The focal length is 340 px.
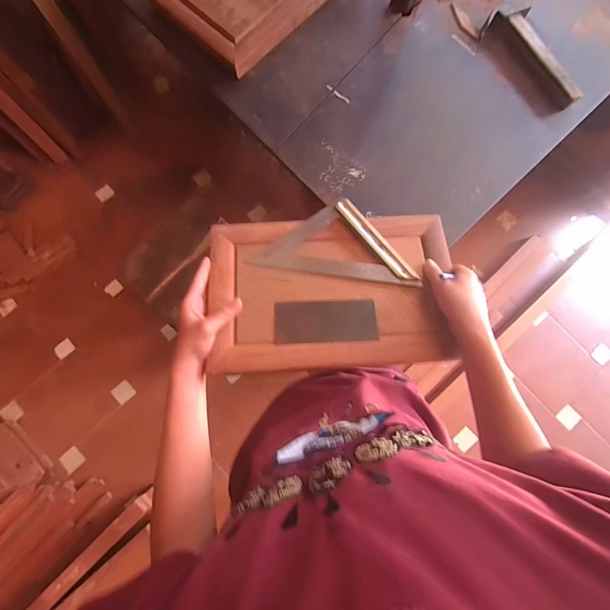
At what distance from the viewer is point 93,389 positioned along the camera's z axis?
4.537 ft

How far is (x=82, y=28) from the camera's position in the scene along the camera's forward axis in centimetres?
138.5

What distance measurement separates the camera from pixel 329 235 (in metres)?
0.532

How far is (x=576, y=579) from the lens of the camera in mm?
155

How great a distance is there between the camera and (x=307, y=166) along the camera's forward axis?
64.4cm

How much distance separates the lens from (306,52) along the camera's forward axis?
2.290 feet

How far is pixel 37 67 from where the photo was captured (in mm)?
1334

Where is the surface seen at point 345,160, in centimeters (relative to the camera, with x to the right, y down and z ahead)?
(7.7, -27.9, 65.6)

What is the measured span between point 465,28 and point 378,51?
0.639ft

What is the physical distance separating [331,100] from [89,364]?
4.445 ft

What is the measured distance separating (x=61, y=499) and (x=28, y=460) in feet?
0.626

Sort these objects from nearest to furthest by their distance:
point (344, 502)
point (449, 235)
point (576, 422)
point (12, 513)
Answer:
point (344, 502), point (449, 235), point (12, 513), point (576, 422)

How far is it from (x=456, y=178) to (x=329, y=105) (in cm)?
29.1

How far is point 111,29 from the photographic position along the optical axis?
4.671ft

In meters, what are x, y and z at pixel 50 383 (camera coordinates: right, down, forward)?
(-1.014, 0.312, 1.354)

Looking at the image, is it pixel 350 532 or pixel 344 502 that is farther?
pixel 344 502

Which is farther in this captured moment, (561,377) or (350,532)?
(561,377)

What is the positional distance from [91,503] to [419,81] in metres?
1.667

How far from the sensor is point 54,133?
1433 millimetres

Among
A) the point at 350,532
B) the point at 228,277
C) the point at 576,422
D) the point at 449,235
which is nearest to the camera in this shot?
the point at 350,532

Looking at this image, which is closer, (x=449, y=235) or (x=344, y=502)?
(x=344, y=502)

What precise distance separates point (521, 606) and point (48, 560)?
166.3 centimetres

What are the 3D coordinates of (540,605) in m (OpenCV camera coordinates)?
(0.104, 0.133, 0.150)
